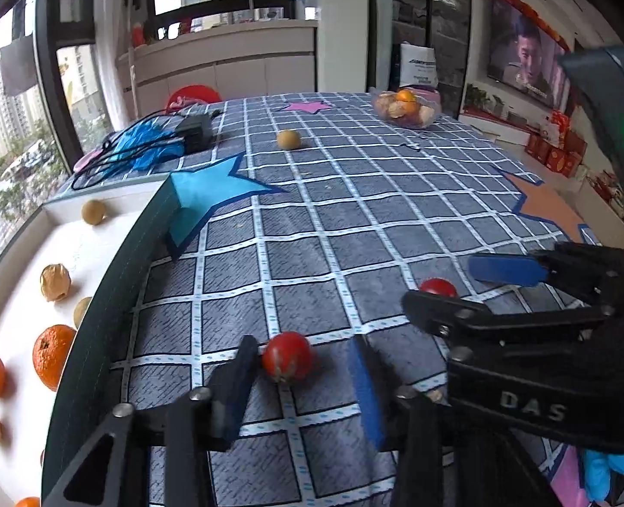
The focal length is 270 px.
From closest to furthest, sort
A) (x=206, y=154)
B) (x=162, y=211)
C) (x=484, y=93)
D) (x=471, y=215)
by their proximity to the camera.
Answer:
1. (x=162, y=211)
2. (x=471, y=215)
3. (x=206, y=154)
4. (x=484, y=93)

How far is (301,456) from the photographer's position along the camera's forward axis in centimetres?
8.5

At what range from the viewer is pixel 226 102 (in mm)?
507

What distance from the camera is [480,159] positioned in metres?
0.314

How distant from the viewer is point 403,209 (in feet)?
0.679

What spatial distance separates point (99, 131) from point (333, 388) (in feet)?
6.198

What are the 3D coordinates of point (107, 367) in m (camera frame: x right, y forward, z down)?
(-0.115, 0.105, 0.061)

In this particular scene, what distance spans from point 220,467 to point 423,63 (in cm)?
192.6

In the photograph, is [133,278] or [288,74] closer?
[133,278]

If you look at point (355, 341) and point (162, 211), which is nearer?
point (355, 341)

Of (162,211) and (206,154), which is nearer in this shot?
(162,211)

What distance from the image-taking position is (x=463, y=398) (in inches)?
2.53

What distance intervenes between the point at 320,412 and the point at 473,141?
0.448 m

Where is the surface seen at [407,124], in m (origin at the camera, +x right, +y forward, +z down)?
(0.154, 0.373, -0.210)

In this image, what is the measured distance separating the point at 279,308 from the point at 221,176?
16.6 centimetres

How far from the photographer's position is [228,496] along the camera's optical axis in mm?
70

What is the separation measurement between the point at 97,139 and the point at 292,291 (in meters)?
1.777

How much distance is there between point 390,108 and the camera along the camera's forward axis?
364mm

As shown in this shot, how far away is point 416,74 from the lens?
1332mm

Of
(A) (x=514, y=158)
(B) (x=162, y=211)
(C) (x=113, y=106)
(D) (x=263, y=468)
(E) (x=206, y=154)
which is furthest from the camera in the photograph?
(C) (x=113, y=106)

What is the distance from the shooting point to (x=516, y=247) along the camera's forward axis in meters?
0.179

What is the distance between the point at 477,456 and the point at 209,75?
1.645 m

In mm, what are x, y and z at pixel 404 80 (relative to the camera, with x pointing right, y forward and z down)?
(595, 1359, -1118)
